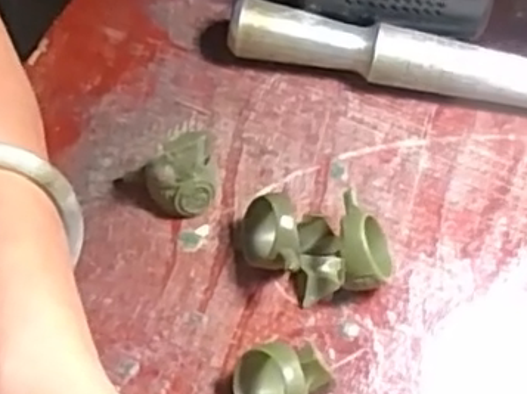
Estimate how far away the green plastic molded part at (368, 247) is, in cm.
29.9
